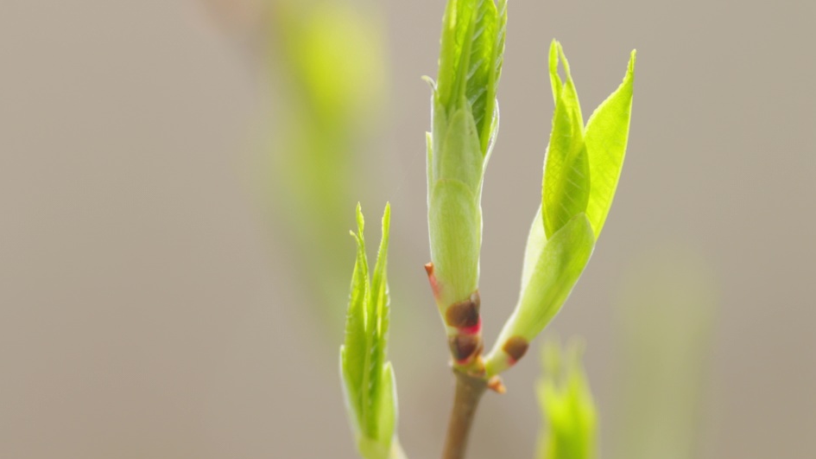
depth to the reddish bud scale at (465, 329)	4 inches
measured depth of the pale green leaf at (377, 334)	4 inches
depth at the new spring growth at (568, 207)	4 inches
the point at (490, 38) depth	3 inches
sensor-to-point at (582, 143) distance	3 inches
